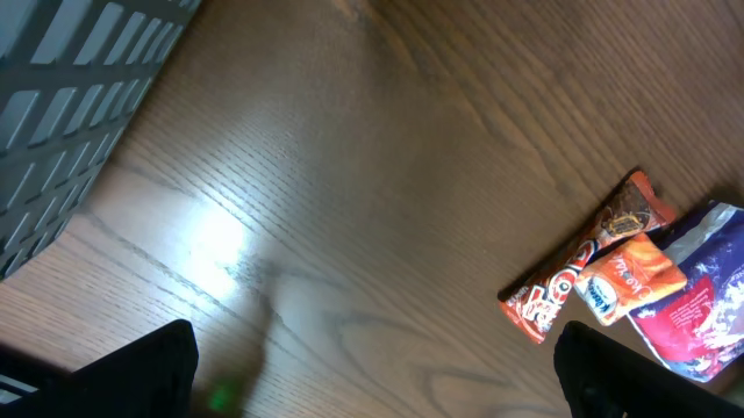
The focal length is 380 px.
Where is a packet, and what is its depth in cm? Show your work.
Pixel: (634, 213)
Endpoints: (513, 323), (652, 194)
Span in pixels = √((652 - 513)² + (323 - 194)²) = 190 px
True span ≈ 16.8 cm
Distance = focal length · true span / span in pixels = 380 · 16.8 / 190 = 33.6 cm
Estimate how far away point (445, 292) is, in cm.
35.6
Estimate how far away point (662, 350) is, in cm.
35.1
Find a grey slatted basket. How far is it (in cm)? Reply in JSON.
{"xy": [84, 47], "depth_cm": 13.4}
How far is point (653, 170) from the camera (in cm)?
34.4
